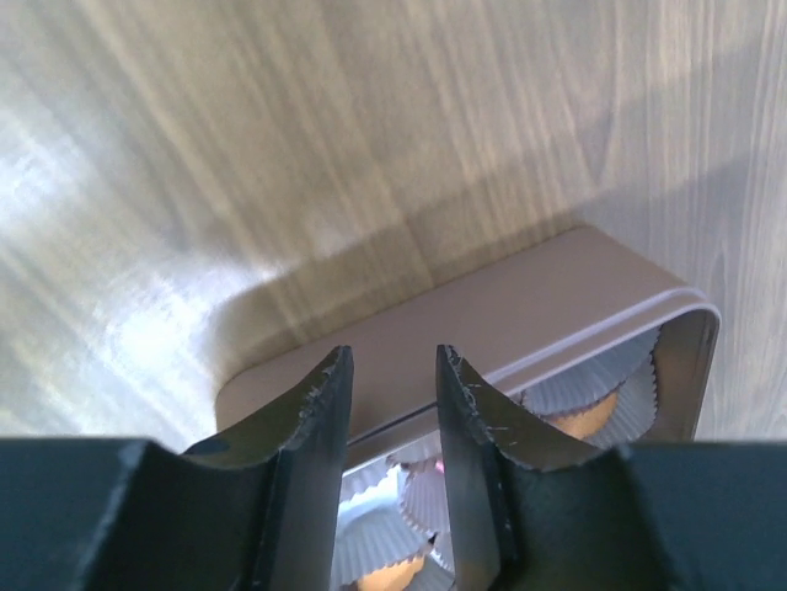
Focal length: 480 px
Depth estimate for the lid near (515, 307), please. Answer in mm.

175 mm

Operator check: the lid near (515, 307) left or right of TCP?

right

